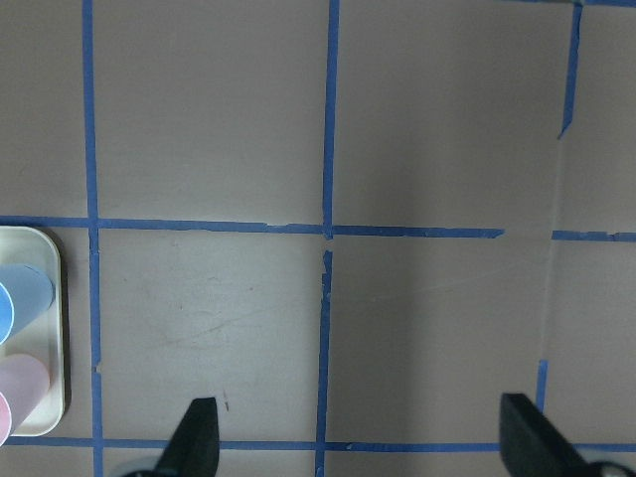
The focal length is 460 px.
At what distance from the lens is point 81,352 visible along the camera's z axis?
0.483 meters

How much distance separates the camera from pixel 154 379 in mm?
489

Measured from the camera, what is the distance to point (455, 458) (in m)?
0.511

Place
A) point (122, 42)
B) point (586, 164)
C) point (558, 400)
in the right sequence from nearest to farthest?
point (122, 42)
point (586, 164)
point (558, 400)

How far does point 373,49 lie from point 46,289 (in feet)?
1.316

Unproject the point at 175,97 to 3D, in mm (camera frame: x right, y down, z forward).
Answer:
(-145, -138, 454)

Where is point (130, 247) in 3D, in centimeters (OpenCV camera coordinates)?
(-19.6, 1.0, 47.1)

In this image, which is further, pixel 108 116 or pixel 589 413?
pixel 589 413

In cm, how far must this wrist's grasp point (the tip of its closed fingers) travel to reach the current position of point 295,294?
32.5

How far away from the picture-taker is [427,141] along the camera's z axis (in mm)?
468

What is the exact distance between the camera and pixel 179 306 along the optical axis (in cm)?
48.0

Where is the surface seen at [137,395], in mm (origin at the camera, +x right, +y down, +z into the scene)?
(-197, 168, 490)

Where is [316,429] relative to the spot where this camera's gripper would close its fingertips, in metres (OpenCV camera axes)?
(-0.018, 0.151, 0.341)

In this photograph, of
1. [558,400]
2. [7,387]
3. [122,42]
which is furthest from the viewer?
[558,400]

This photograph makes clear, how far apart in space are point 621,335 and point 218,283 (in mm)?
440

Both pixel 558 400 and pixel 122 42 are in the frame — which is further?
pixel 558 400

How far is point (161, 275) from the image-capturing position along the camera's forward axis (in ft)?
1.560

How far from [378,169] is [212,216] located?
176 millimetres

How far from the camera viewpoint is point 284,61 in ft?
1.488

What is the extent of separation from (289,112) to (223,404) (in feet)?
1.036

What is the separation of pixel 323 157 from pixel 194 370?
26.2 centimetres

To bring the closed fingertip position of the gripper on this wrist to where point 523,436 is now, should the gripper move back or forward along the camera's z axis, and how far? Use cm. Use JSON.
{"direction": "back", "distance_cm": 3.2}

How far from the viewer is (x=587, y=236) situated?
48.5 cm

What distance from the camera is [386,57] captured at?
0.456 m

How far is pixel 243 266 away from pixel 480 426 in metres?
0.314

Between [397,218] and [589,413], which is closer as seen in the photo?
[397,218]

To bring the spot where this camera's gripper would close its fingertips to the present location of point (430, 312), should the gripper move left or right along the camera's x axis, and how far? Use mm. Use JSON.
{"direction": "right", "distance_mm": 104}
